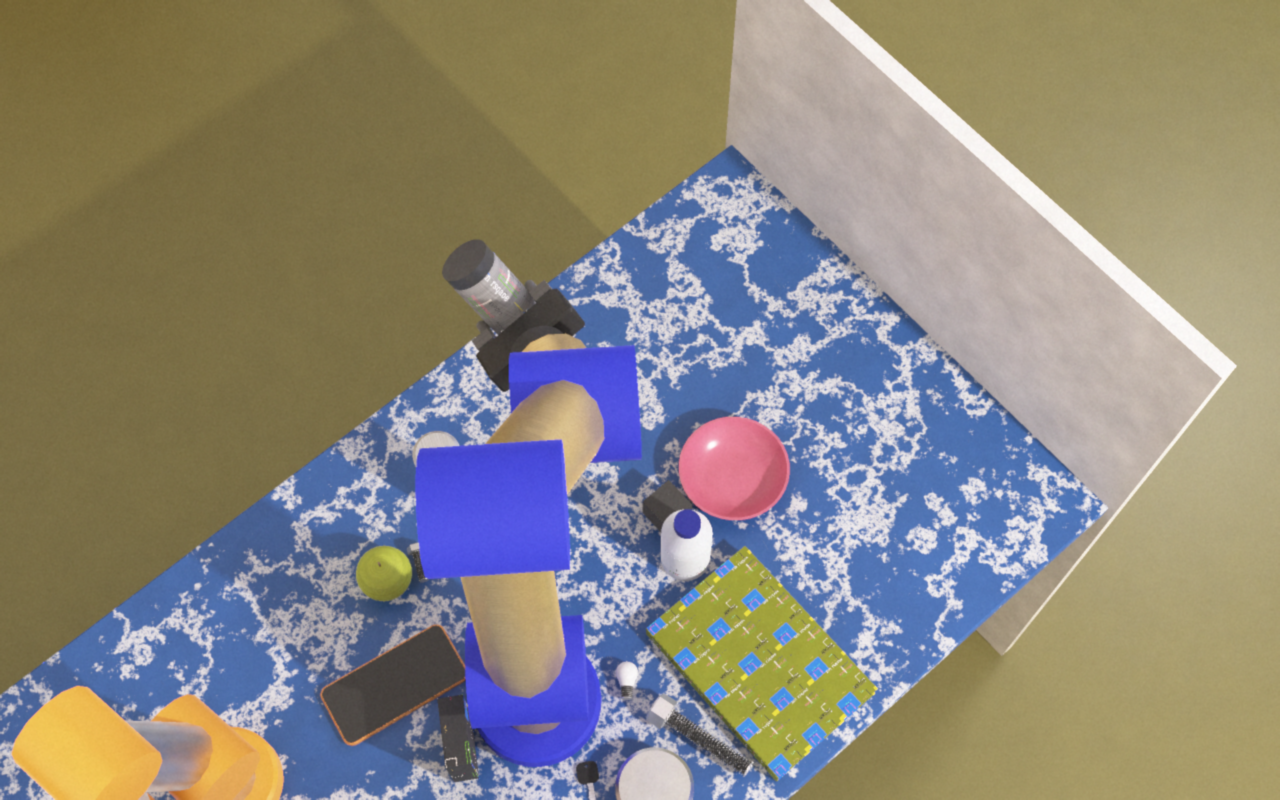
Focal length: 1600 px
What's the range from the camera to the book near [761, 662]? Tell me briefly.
Along the camera's viewing axis, the book near [761, 662] is 1.79 m out.
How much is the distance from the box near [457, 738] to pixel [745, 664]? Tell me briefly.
The Euclidean distance from the box near [457, 738] to pixel [745, 664] measures 0.33 m.
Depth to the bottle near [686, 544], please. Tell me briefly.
Measured from the camera, the bottle near [686, 544] is 1.76 m away.
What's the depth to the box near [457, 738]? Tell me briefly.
In this image, the depth of the box near [457, 738] is roughly 1.69 m.
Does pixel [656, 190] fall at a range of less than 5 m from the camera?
yes
